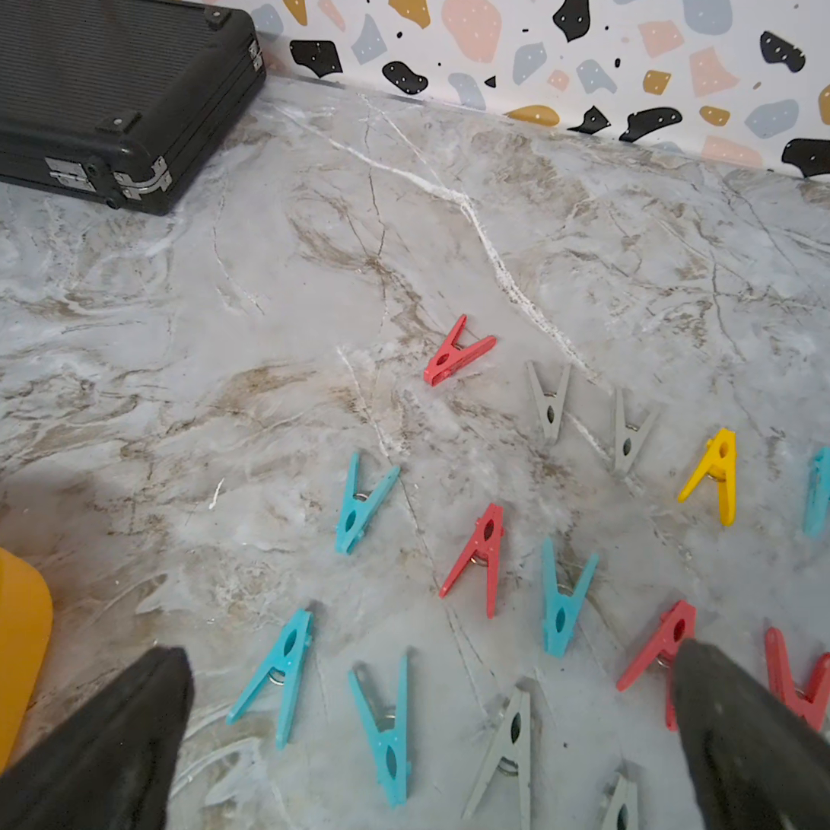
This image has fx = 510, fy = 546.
Prompt: What translation, sideways and vertical only, points the jaws at the edge-up teal clothespin at (386,742) (meters)? Digits only. Use signs: + is right and down.
Response: [-0.023, 0.159]

Prompt: What is the separation between the fingertips and the red peg at (660,650) (meters)? Digits only.
Response: 0.212

Prompt: Looking down the gripper's axis, how far ahead of the tips is the edge-up teal clothespin at (386,742) (meters)? Digits only.
Response: 0.080

